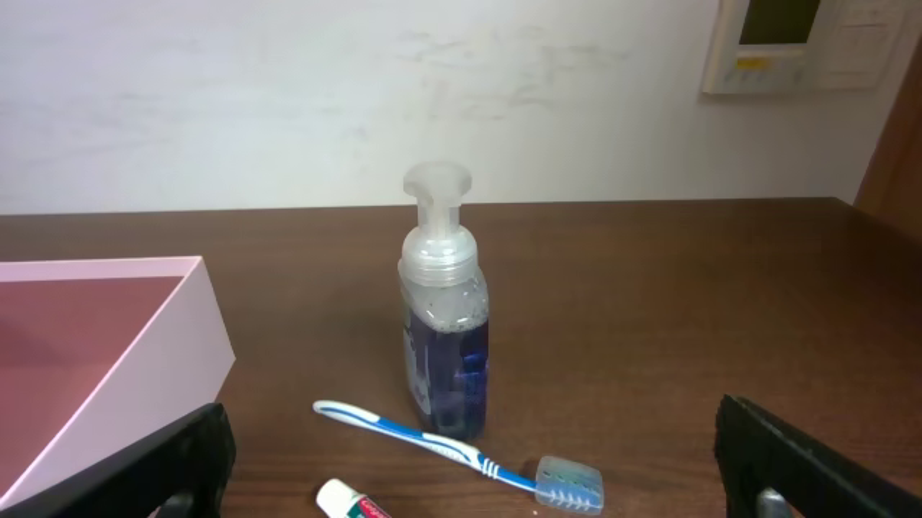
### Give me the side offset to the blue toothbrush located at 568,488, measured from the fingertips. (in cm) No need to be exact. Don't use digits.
Six centimetres to the right.

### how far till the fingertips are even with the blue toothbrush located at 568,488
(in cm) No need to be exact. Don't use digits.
Ten centimetres.

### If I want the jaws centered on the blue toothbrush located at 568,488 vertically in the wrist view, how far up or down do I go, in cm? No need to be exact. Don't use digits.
Fifteen centimetres down.

